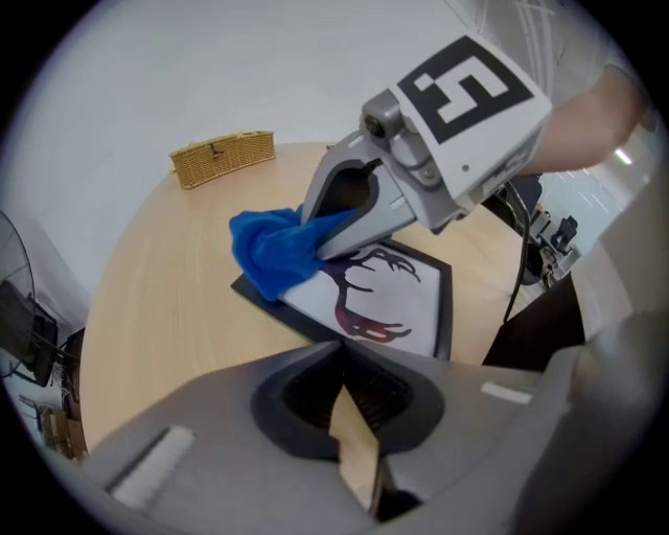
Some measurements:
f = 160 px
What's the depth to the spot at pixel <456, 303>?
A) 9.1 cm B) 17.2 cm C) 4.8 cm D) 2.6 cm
B
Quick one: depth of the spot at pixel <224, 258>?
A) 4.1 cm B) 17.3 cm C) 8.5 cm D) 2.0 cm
B
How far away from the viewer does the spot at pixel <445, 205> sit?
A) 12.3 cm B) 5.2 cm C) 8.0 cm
C
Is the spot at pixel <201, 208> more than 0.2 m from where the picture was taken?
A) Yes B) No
A
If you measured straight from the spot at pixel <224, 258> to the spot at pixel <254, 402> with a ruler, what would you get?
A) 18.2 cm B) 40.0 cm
A
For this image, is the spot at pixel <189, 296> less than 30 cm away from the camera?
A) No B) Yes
B
